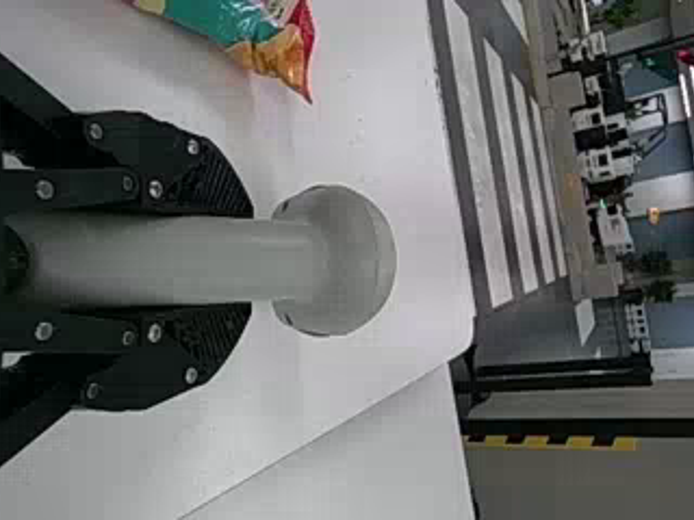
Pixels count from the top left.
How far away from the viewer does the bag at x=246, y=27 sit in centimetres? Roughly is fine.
25 cm.
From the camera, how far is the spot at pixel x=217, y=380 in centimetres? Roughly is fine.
26 cm.
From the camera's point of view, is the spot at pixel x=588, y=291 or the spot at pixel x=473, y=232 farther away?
The spot at pixel x=588, y=291.
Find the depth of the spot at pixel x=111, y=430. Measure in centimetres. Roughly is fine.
21 cm.
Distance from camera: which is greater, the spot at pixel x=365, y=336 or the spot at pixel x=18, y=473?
The spot at pixel x=365, y=336.
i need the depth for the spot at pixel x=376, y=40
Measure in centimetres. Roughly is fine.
47 cm.
